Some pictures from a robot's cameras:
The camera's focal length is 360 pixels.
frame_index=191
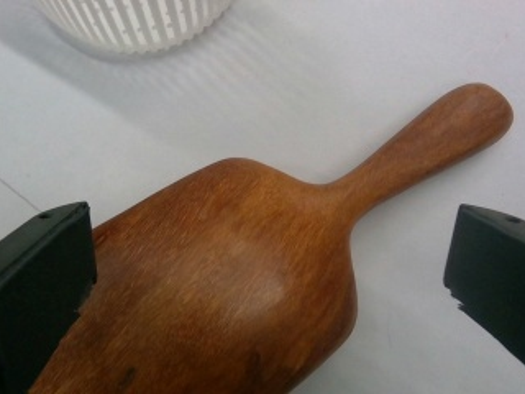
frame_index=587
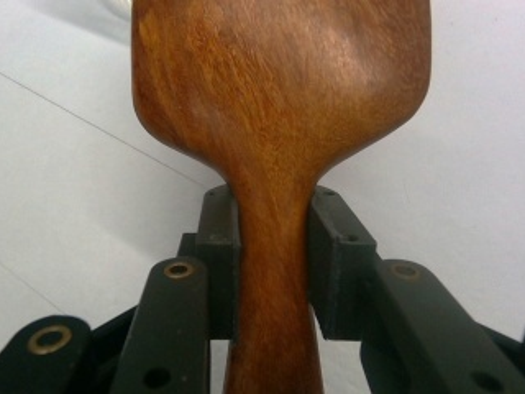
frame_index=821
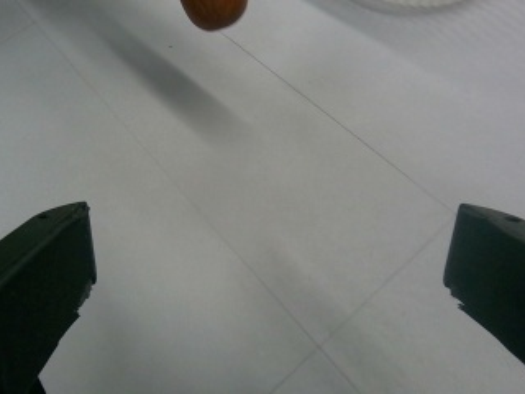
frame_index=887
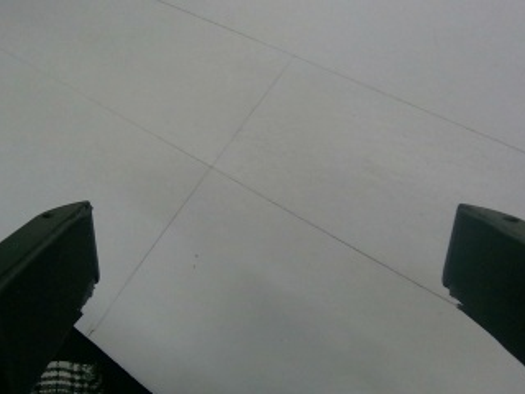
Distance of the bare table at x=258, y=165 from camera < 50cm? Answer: Yes.
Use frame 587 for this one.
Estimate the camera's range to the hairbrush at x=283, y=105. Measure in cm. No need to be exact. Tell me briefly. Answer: The depth of the hairbrush at x=283, y=105 is 8cm.
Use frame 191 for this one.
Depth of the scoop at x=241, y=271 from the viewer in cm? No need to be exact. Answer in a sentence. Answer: The distance between the lens and the scoop at x=241, y=271 is 12cm.
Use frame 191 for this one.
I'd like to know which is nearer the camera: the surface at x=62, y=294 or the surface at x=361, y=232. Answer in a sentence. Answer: Comparing the surface at x=62, y=294 with the surface at x=361, y=232, the nearer to the camera is the surface at x=62, y=294.
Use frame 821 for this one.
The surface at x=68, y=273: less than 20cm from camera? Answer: Yes.
